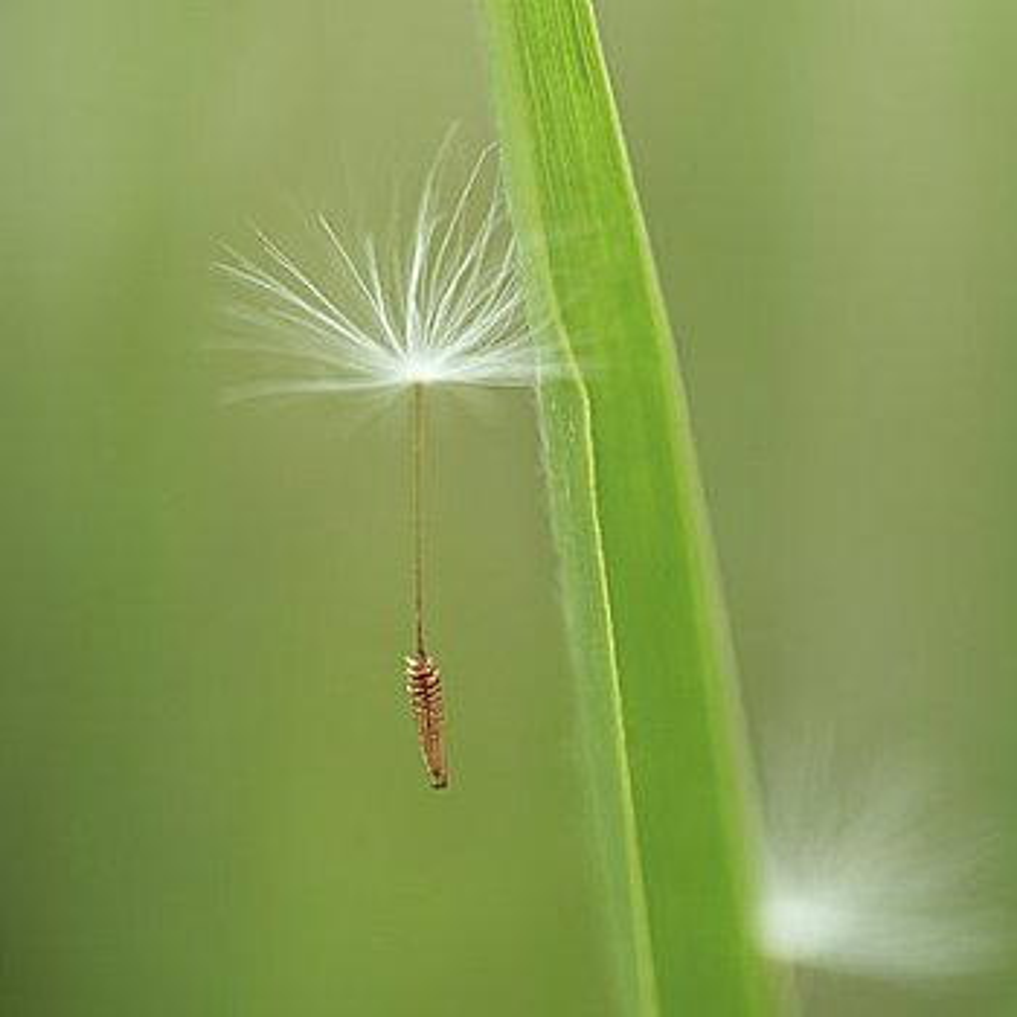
Input: From the camera, how far is the point at x=265, y=791? (Unit: millimetres) A rough figure will do. Number only.
Output: 137
Input: From the camera, how far is the dandelion seed located at x=396, y=347? (Unit: millimetres) A rough figure will do. Number only.
Output: 99
Input: From the camera, how far is the brown seed body? (Unit: millimetres) A rough figure will do. Number only.
Output: 93
Input: From the camera, how far is the point at x=544, y=251? (Unit: millimetres) A rough figure will do. Number only.
Output: 83
Input: From the camera, how far is the point at x=376, y=800? (Unit: millimetres) A rough figure will do. Number only.
Output: 136
Input: From the camera, how far is the point at x=524, y=201? (Unit: millimetres) A rough figure will do. Number only.
Output: 83
Input: Measure the dandelion seed located at x=396, y=347 to the brown seed body located at x=428, y=716, straight line. (Unit: millimetres) A rough figure will do. Number only.
Output: 13
